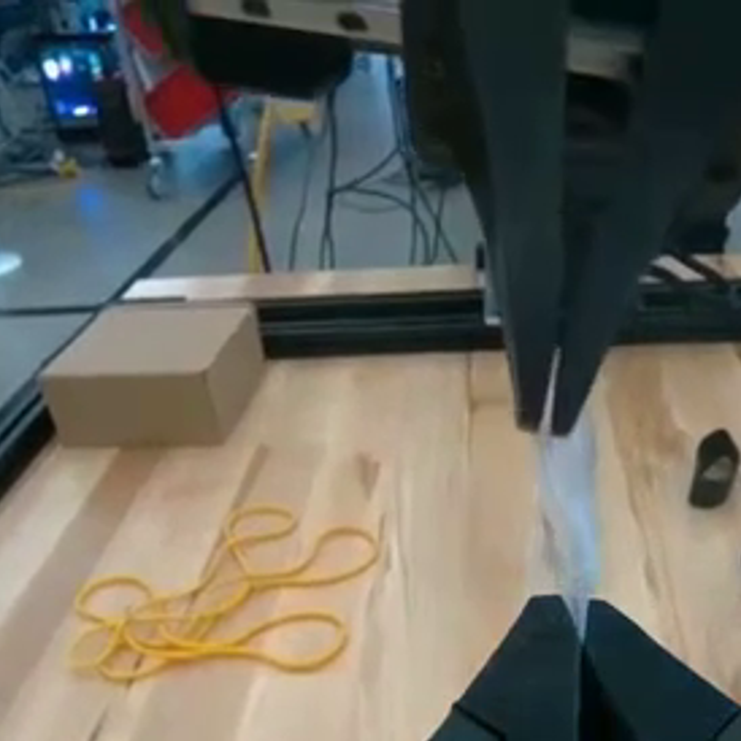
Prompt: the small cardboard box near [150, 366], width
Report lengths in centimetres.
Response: 13.6cm

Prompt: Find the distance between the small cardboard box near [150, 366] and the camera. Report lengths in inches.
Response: 20.6in

